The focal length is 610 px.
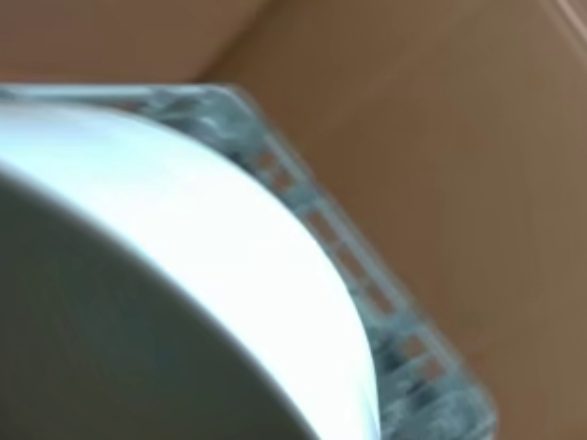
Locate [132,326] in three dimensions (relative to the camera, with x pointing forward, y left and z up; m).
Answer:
(0.137, 0.034, -0.023)

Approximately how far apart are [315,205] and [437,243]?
0.695 feet

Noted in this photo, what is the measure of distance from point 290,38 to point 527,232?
0.425 meters

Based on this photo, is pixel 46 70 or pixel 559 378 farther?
pixel 559 378

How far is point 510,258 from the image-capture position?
797 mm

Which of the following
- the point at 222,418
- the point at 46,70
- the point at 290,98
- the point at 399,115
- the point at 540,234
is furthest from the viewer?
the point at 290,98

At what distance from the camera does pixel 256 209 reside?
0.324 ft

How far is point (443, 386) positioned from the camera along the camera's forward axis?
0.699 metres

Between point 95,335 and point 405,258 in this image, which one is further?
point 405,258

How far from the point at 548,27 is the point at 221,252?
30.33 inches

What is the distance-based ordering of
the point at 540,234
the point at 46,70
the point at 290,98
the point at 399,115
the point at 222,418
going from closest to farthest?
the point at 222,418, the point at 46,70, the point at 540,234, the point at 399,115, the point at 290,98

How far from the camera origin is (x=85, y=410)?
14.5 centimetres

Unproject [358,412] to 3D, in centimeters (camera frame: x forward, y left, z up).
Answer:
(8.1, -0.9, -2.6)

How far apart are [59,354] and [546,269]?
747 mm

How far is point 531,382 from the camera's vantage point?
80.8 centimetres

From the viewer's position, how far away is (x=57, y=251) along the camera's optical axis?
13.5 centimetres

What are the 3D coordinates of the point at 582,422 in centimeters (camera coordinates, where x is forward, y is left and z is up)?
(78.7, -39.9, -28.0)

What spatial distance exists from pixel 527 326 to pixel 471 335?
0.080 m

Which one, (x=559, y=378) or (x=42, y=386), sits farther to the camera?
(x=559, y=378)

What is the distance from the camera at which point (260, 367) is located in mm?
70

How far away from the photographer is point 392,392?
0.702m

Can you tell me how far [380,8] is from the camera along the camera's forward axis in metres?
0.821

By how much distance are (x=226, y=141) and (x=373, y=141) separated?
219mm
